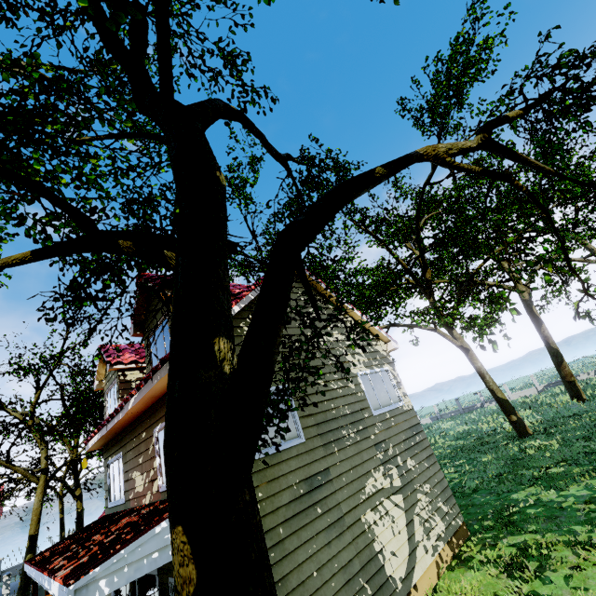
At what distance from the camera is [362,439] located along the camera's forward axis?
8.44 m

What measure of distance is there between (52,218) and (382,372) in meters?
10.5

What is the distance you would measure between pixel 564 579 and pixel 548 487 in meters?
5.65

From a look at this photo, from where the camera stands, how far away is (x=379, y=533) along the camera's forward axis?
7.18 m

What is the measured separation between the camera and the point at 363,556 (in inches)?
260

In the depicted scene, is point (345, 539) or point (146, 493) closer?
point (345, 539)

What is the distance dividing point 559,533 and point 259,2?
46.0 feet

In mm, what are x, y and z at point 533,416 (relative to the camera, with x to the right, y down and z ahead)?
(17421, 8797, 22078)

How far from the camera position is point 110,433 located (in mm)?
9328

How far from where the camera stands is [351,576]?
6191 millimetres

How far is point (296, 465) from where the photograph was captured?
6695 millimetres

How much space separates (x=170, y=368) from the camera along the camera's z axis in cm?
155

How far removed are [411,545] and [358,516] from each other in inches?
76.8

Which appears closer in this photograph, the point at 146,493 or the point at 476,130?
the point at 146,493

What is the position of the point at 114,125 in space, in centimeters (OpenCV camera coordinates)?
(-355, -334, 576)

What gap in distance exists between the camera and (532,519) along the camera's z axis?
8.95 meters

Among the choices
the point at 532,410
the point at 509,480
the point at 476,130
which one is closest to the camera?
the point at 509,480

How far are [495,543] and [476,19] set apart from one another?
19.6m

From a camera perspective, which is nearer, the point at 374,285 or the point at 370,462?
the point at 370,462

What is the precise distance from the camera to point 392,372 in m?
11.2

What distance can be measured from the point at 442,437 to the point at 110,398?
92.2 ft

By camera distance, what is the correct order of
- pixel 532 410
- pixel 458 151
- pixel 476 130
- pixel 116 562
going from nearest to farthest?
pixel 458 151
pixel 116 562
pixel 476 130
pixel 532 410

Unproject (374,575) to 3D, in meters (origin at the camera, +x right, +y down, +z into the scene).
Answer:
(1.69, 6.11, 6.55)
